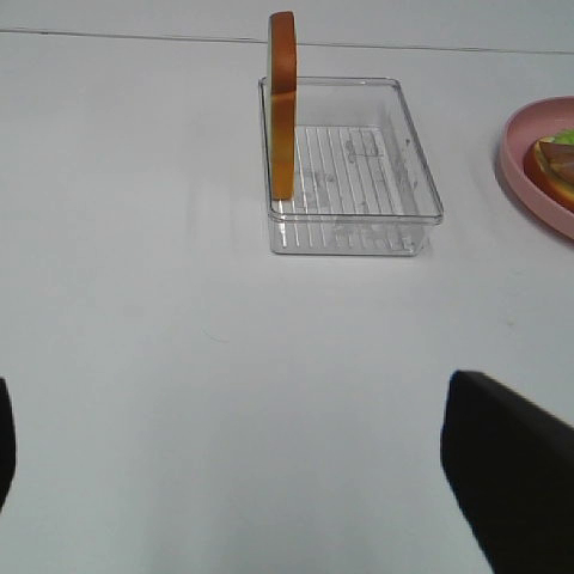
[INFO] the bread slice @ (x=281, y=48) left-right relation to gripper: right
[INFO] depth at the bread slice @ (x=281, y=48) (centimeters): 44.8
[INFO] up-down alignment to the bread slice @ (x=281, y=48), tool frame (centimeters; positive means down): -6.4
